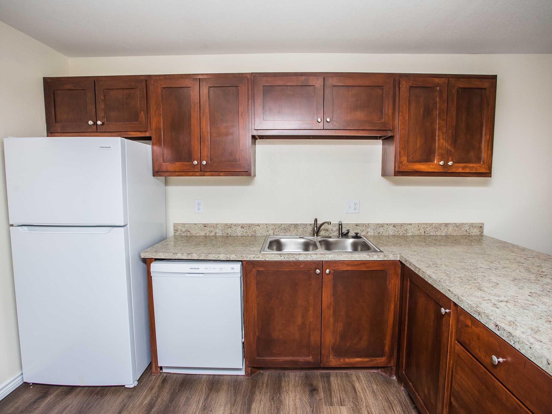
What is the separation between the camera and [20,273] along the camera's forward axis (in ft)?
5.77

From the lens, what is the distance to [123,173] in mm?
1699

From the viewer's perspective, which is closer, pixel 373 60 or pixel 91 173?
pixel 91 173

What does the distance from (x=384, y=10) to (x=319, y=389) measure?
238 cm

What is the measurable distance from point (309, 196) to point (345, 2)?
1.32 metres

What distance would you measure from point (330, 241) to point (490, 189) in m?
1.42

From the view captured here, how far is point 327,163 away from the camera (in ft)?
7.45

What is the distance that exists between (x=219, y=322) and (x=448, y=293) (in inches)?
52.9

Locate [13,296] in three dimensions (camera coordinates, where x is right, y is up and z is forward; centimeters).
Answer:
(-172, -59, 185)

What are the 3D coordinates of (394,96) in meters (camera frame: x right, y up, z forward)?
(0.83, 0.77, 1.91)

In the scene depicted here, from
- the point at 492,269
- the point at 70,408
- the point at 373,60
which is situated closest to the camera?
the point at 492,269

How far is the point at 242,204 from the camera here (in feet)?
7.69

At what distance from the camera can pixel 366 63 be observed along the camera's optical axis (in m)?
2.20

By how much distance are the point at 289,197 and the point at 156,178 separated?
1.06 meters

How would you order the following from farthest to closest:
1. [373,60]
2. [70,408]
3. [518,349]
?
[373,60], [70,408], [518,349]

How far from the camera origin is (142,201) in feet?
6.35

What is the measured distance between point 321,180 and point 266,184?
1.50 ft

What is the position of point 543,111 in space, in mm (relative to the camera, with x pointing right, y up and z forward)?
(2161, 770, 2164)

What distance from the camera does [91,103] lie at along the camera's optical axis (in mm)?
2030

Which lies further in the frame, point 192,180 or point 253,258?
point 192,180

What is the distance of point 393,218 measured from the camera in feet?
7.55

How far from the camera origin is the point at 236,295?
1.79 m

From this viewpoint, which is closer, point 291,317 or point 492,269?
point 492,269
